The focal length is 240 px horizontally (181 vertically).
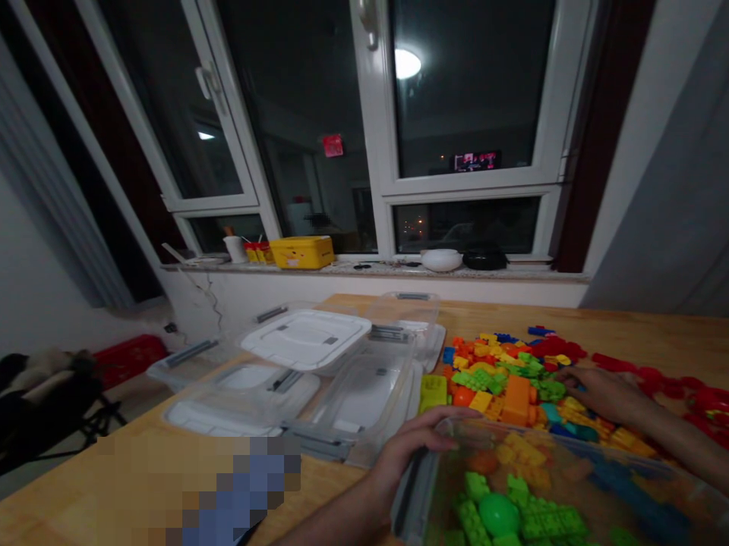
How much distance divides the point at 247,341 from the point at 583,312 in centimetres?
90.6

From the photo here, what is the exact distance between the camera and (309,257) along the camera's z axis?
3.268 feet

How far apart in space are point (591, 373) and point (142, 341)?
2.332m

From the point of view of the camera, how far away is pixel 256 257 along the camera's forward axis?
47.38 inches

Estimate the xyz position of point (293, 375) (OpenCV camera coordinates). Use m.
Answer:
(-0.103, 0.204, 0.375)

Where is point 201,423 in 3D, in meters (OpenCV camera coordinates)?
(-0.268, 0.335, 0.438)

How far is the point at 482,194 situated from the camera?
2.667 feet

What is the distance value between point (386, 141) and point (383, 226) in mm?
376

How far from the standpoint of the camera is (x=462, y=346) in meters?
0.531

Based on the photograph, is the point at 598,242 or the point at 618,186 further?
the point at 598,242

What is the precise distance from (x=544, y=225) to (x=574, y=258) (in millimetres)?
190

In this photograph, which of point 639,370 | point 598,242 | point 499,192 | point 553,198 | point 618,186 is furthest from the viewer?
point 499,192

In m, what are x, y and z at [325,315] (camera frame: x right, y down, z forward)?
(-0.085, 0.129, 0.562)

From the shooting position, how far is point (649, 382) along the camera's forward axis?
37.6 cm

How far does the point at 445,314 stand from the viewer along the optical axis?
0.753m

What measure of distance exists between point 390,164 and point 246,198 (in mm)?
693

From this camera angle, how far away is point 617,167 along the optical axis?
52.6cm

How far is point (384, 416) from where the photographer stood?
392mm

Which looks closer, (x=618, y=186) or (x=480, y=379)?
(x=480, y=379)

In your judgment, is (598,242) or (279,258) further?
(279,258)

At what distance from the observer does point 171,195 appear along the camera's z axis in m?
1.340

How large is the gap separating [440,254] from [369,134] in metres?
0.602

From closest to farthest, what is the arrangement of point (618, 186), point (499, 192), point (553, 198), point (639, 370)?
point (639, 370), point (618, 186), point (553, 198), point (499, 192)
